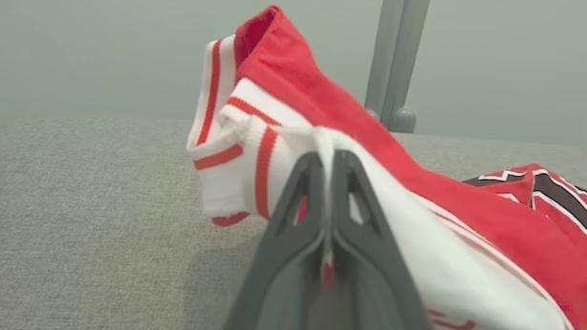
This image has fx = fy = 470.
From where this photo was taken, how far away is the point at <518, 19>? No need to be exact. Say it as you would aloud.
sixty-seven centimetres

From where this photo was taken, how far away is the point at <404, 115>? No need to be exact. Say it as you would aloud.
seventy-six centimetres

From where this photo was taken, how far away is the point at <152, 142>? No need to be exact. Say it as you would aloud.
thirty-seven centimetres

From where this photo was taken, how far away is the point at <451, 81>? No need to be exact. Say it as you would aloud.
seventy-three centimetres

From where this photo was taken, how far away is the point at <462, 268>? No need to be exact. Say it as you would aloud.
twelve centimetres

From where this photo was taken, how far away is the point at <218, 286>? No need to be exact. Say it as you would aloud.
twenty-five centimetres

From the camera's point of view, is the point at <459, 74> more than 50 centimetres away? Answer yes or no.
yes

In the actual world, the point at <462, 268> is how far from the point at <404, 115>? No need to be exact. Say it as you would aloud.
sixty-six centimetres

